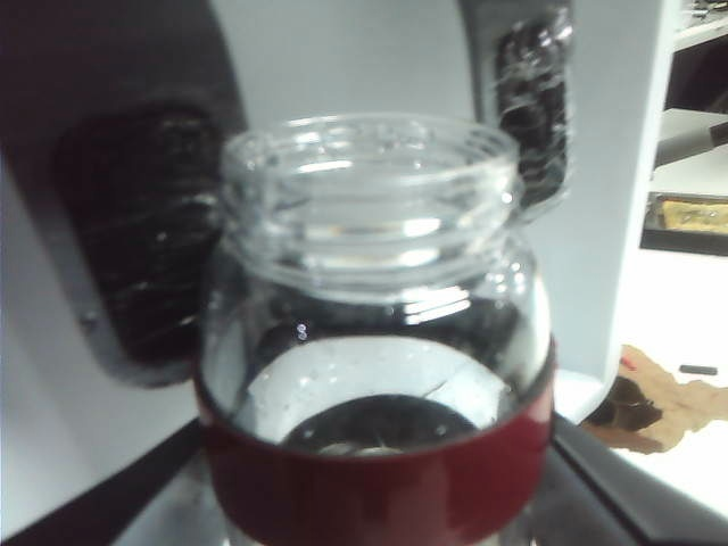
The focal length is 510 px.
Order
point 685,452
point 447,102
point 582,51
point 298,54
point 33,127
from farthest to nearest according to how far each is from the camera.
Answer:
point 685,452
point 582,51
point 447,102
point 298,54
point 33,127

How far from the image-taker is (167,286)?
0.371ft

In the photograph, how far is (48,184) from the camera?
94 millimetres

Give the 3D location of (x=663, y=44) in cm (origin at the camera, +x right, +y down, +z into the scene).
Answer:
(10.0, -7.9, 17.8)

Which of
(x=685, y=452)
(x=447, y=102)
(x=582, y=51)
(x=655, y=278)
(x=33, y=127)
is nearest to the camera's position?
(x=33, y=127)

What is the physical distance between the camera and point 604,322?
0.785ft

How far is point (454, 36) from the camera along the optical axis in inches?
5.67

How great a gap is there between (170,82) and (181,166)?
0.63 inches

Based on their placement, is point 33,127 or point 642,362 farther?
point 642,362

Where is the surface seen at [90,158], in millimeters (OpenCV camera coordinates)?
(-53, -22, 97)

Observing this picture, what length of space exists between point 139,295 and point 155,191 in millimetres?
23

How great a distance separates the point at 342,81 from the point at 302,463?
98 mm

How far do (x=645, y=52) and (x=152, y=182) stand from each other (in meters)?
0.167

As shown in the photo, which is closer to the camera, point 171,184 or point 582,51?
point 171,184

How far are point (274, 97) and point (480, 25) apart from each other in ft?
0.220

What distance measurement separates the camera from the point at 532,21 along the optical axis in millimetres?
161

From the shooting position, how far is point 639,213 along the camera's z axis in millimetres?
215

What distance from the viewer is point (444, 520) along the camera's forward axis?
7.3 cm

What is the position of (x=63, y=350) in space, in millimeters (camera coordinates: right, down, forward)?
(-65, 16, 108)

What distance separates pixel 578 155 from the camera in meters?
0.205

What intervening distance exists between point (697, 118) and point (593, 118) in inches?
22.05

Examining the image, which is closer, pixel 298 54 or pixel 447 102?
pixel 298 54

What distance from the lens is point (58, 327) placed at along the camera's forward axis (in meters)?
0.105
